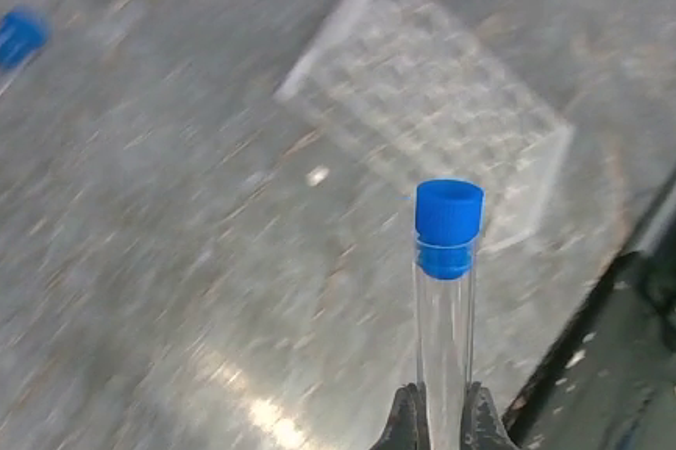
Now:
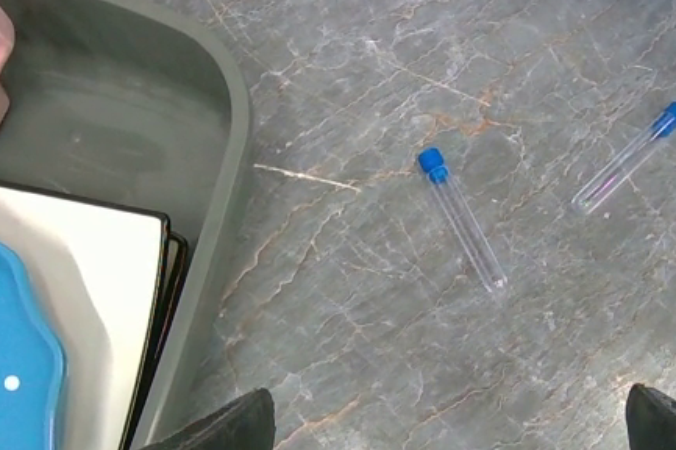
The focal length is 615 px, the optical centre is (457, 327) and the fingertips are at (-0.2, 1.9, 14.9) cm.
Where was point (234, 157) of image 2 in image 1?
out of view
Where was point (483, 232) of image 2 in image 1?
out of view
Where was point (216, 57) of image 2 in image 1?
out of view
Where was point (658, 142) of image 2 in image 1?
[8, 76]
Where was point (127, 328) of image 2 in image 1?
out of view
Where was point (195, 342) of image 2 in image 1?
out of view
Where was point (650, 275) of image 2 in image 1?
[59, 283]
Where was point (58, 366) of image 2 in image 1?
out of view
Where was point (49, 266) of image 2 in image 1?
out of view
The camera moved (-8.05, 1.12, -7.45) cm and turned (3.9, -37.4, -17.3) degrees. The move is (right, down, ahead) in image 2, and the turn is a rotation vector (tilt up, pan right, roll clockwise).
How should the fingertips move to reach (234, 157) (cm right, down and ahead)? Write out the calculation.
Same point in image 1: out of view, so can't triangulate
Estimated depth ~ 28.2 cm
Right of the camera = (x - centre x) * depth / focal length = (234 - 457) * 28.2 / 615 = -10.2 cm
Down from the camera = (y - centre y) * depth / focal length = (157 - 327) * 28.2 / 615 = -7.8 cm
From the fingertips = (right, down, depth) - fingertips = (-10.2, -7.8, 28.2) - (-0.2, 1.9, 14.9) = (-10.0, -9.7, 13.3) cm
Would closing now pinch that exact spot? no
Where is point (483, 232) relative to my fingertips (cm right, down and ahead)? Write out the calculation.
Same point in image 1: out of view, so can't triangulate
Estimated depth ~ 34.0 cm
Right of the camera = (x - centre x) * depth / focal length = (483 - 457) * 34.0 / 615 = 1.4 cm
Down from the camera = (y - centre y) * depth / focal length = (232 - 327) * 34.0 / 615 = -5.3 cm
From the fingertips = (right, down, depth) - fingertips = (1.4, -5.3, 34.0) - (-0.2, 1.9, 14.9) = (1.6, -7.2, 19.1) cm
Would closing now pinch that exact spot? no
